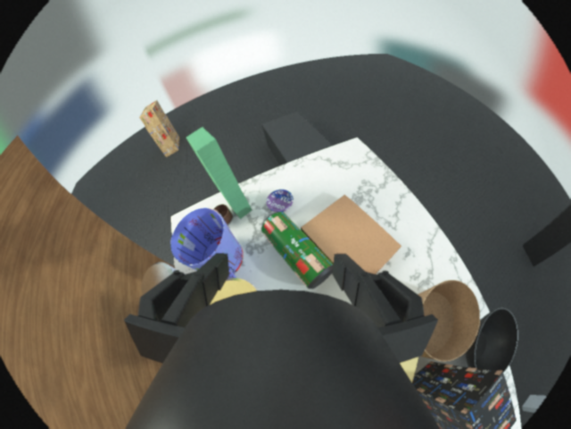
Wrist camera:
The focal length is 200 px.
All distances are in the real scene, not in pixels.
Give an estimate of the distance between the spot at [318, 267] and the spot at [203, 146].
23 cm.
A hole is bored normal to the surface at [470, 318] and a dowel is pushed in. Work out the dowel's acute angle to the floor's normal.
89°.
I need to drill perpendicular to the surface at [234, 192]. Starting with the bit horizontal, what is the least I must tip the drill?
0°.
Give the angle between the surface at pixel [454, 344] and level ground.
89°.
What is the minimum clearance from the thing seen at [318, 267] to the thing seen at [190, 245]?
5 cm.
